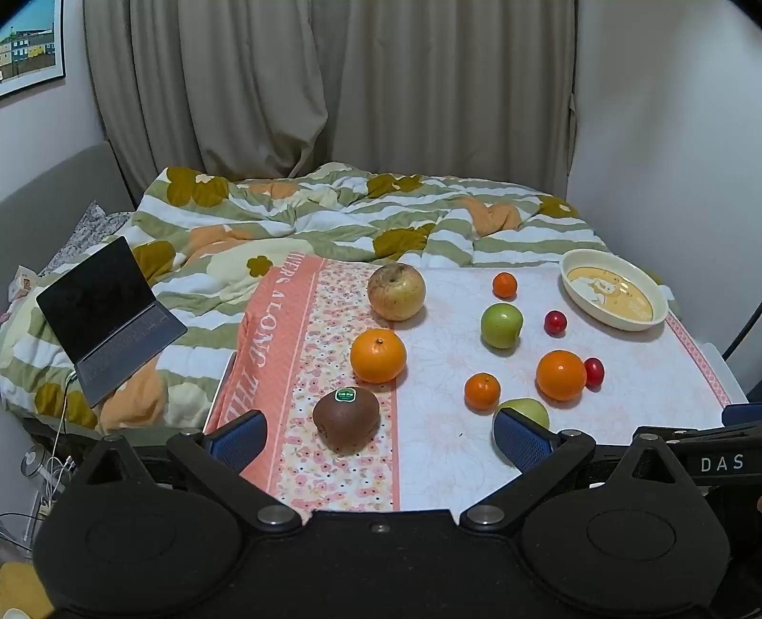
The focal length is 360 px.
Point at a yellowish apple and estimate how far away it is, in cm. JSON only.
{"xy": [396, 291], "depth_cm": 41.1}
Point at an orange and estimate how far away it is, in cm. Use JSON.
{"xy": [377, 356], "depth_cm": 35.2}
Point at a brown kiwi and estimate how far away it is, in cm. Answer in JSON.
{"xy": [346, 419], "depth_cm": 30.4}
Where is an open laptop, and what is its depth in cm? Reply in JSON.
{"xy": [107, 314], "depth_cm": 70.2}
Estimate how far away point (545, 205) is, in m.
1.167
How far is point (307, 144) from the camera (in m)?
1.274
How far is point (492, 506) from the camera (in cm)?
6.5
